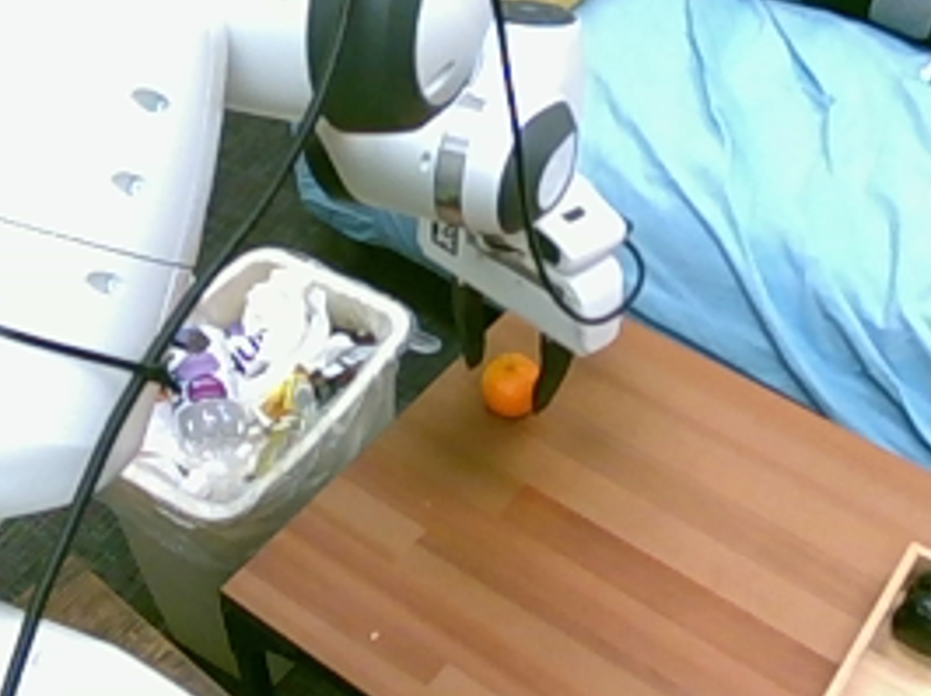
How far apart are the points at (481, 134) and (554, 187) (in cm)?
6.6
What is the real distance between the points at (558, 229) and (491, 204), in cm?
11.3
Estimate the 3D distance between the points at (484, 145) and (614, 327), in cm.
22.1
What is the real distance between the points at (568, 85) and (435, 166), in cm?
12.6
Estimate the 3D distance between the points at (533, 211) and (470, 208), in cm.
4.3
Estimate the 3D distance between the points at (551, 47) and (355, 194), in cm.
17.0
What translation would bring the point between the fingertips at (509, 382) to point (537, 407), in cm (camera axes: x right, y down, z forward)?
2.1, 2.0, -3.6
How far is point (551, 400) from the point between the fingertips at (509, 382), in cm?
5.1
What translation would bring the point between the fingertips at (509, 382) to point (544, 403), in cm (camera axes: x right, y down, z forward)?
2.7, 1.7, -4.1
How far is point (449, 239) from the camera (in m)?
1.150
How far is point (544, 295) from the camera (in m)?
1.082
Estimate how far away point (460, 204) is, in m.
0.942
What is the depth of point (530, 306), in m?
1.101
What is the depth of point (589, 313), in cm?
104.9
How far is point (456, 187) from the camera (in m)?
0.934
